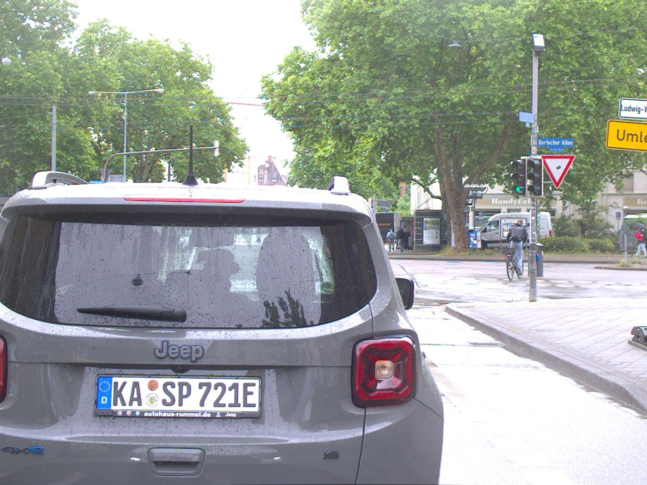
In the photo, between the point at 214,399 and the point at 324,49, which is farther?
the point at 324,49

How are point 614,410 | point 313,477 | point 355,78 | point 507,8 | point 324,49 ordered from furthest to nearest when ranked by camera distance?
point 324,49
point 355,78
point 507,8
point 614,410
point 313,477

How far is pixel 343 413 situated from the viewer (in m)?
4.36

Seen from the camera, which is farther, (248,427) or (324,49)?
(324,49)

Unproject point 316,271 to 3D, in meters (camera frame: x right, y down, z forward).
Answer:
(-0.02, 0.09, 4.45)

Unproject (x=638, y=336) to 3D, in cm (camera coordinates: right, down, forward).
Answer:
(422, 126, 1853)

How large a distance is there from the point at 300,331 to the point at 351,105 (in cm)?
6815

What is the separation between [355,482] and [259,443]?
1.07 feet

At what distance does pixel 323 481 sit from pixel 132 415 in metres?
0.63

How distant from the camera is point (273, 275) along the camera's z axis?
4.41 meters

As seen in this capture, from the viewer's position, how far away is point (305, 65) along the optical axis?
3063 inches

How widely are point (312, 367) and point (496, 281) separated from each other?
3427 centimetres

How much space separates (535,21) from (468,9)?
4.05 meters

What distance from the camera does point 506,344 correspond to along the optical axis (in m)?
19.3

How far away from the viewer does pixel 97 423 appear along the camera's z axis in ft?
13.6

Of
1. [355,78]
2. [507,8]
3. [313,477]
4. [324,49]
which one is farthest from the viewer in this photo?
[324,49]

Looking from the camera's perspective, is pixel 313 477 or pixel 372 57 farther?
pixel 372 57

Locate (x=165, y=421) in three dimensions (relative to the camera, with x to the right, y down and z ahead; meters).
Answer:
(-0.50, 0.56, 4.38)

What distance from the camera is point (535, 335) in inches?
756

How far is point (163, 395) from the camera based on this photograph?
431cm

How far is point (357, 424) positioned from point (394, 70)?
225 feet

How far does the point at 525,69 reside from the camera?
7387cm

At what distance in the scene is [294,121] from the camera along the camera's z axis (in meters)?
76.8
